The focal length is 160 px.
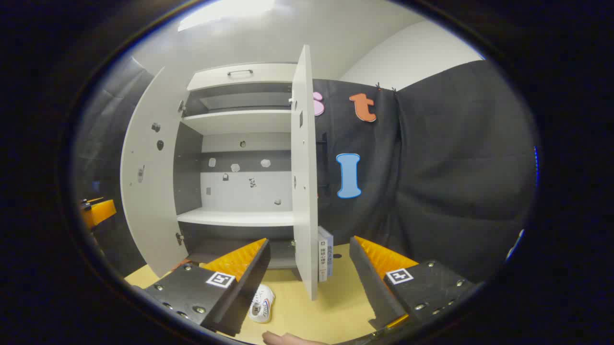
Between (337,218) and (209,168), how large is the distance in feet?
2.683

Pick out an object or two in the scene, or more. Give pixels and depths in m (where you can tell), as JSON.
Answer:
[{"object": "bench", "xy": [298, 312]}, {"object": "book", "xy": [323, 254], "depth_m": 0.480}]

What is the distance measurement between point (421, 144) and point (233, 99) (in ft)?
3.716

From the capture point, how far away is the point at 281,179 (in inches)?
29.58

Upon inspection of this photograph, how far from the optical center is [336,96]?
3.098ft

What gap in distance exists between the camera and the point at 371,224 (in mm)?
928

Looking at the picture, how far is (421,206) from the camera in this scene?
0.742 meters

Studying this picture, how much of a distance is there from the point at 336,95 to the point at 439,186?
95.9 centimetres

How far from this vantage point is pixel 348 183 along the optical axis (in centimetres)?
92.2

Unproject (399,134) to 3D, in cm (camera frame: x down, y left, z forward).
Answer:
(-34.1, -66.3, 93.4)

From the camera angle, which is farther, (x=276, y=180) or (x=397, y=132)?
(x=397, y=132)

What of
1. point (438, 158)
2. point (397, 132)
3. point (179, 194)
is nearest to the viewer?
point (179, 194)

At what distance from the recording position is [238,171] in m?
0.710

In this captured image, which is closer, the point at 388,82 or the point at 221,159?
the point at 221,159

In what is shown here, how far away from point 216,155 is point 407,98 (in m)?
1.358

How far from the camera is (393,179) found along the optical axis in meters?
0.944

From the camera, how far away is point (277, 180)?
0.747 m

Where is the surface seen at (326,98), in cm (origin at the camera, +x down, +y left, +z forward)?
(-62.0, -13.2, 94.2)
